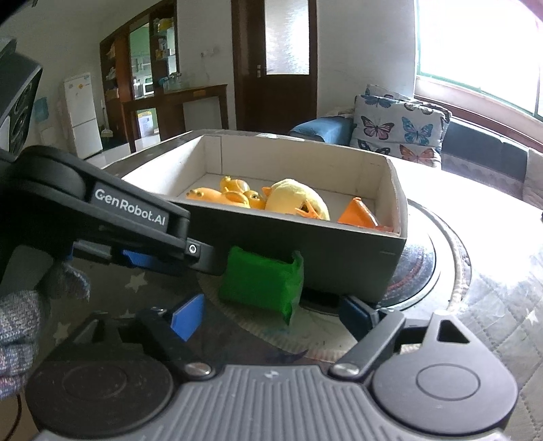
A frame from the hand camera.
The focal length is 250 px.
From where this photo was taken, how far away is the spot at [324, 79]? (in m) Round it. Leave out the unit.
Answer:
1.7
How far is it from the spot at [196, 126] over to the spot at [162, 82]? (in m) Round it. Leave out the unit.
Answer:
0.7
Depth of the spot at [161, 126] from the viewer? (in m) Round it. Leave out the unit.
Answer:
2.8
